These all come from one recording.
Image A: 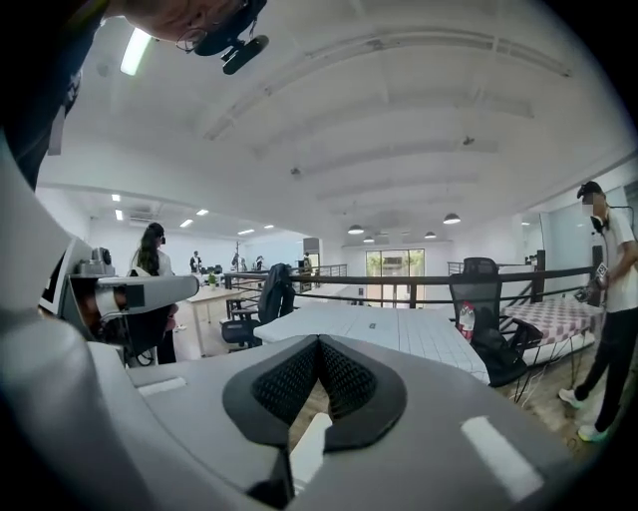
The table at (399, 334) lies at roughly 0.73 m from the camera.
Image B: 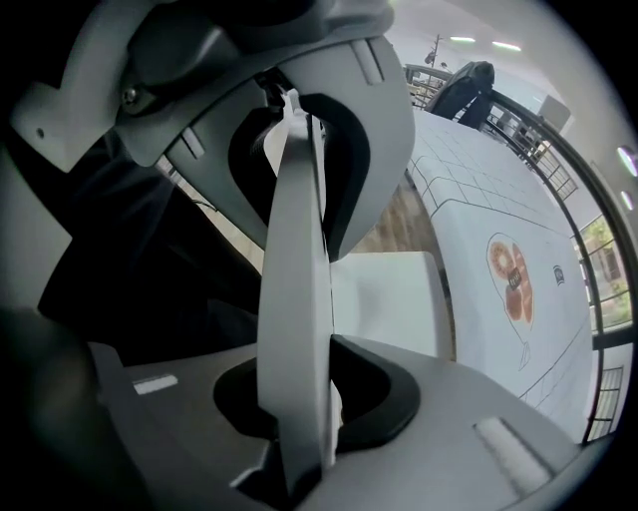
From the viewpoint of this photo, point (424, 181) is 0.22 m away.
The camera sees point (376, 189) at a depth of 0.06 m.
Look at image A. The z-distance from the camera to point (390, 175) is 3.36 m.
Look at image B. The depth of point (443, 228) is 0.18 m.
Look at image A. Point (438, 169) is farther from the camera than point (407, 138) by 0.63 m.
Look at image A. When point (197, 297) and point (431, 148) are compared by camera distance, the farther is point (431, 148).
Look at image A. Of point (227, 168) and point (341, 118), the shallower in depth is point (341, 118).
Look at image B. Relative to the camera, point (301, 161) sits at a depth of 0.09 m.
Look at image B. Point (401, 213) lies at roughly 1.08 m from the camera.
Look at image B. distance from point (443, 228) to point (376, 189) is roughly 0.20 m
